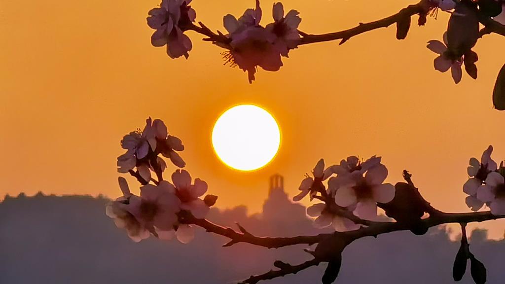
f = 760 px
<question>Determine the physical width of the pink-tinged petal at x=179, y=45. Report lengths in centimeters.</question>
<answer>1.6 cm</answer>
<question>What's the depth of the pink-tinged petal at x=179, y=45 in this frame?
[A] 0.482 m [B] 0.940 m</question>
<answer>[A]</answer>
